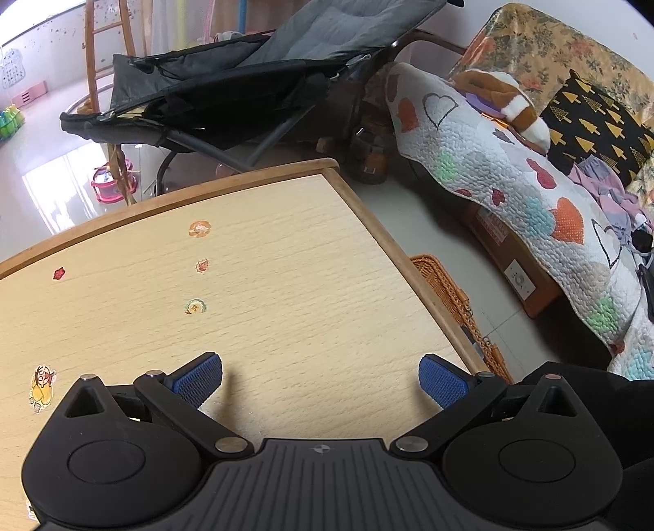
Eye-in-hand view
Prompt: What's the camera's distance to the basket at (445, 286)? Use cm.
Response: Looks like 63.3 cm.

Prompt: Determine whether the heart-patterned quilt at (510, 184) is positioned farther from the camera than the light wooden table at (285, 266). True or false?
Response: True.

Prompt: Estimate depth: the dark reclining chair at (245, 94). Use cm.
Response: Estimated at 47.2 cm.

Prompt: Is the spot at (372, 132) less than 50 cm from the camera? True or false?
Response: False.

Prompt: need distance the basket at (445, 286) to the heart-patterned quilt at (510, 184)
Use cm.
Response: It comes to 31.0 cm.

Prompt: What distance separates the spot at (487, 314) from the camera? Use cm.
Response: Depth: 82.6 cm.

